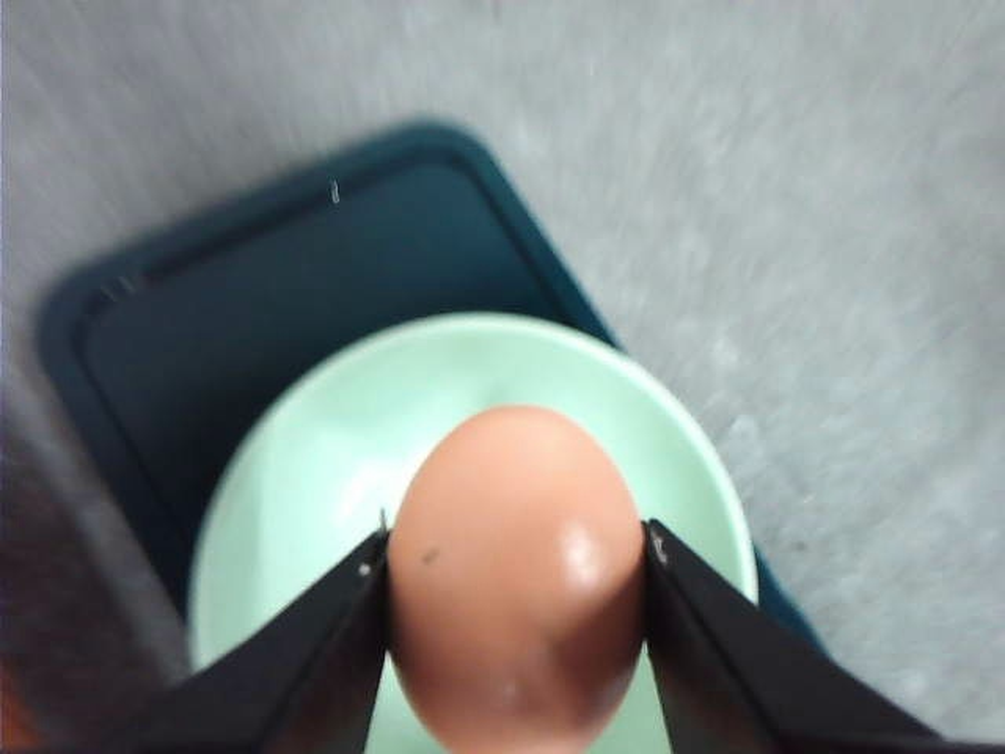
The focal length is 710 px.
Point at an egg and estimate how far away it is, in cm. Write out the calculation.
Position in the image: (514, 549)
Opposite edges: (390, 580), (643, 580)
Size in the image = 643 - 390 = 253 px
True size ≈ 3.9 cm
Distance = focal length · true size / size in the image = 710 · 3.9 / 253 = 10.9 cm
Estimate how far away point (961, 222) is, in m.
0.31
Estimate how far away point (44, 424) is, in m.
0.22
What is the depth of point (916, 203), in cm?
30.5
